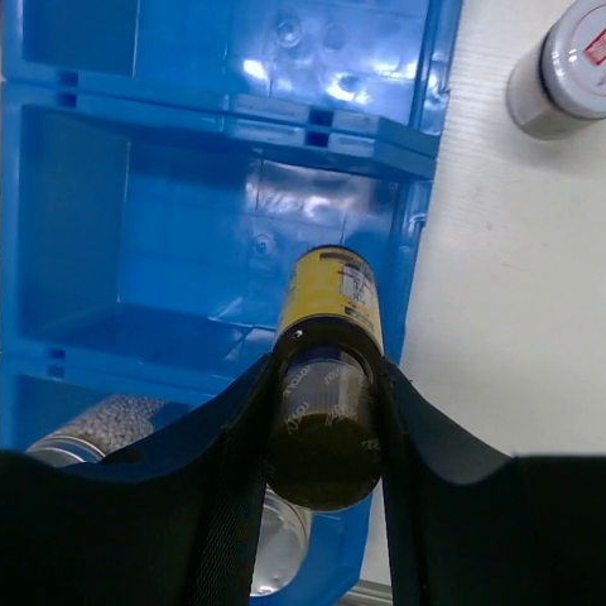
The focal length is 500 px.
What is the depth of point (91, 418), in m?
0.289
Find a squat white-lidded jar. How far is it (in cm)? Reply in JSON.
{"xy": [605, 56], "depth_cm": 25.0}
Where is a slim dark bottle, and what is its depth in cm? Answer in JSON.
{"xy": [325, 453], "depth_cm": 11.2}
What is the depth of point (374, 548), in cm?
42.1
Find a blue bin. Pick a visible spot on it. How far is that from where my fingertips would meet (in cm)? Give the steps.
Where the fingertips would meet: at (327, 365), depth ≈ 14.9 cm
Blue bin: at (332, 63), depth ≈ 34.6 cm
Forward = object depth − fingertip depth = 34.6 − 14.9 = 19.7 cm
Right of the fingertips ≈ -0.5 cm
Down from the fingertips ≈ -19.0 cm
Distance = √(forward² + right² + down²) = √(19.7² + (-0.5)² + (-19.0)²) = 27.4 cm
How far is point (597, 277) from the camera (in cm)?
36.3
